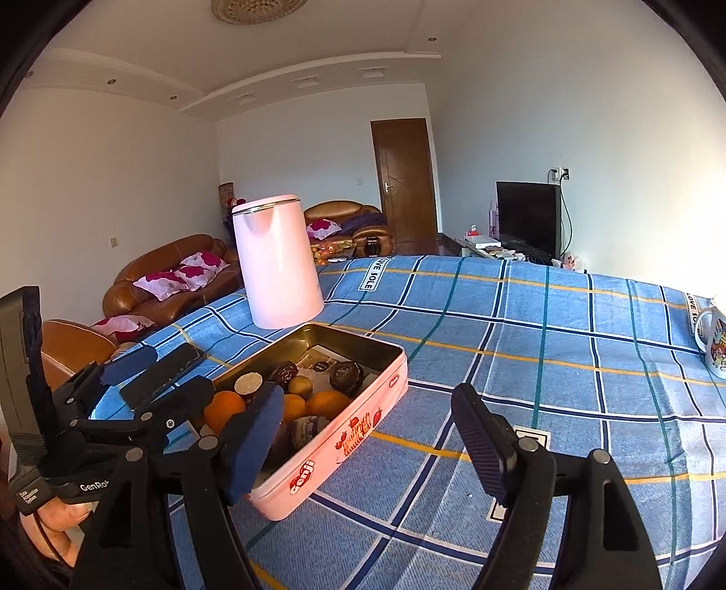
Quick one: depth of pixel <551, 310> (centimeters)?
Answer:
34.4
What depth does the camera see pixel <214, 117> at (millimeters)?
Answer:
3190
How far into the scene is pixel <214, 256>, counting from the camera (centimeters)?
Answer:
278.2
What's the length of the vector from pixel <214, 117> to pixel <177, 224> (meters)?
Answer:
2.040
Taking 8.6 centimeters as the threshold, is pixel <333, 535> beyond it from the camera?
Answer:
yes
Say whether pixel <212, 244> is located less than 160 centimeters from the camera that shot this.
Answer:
no
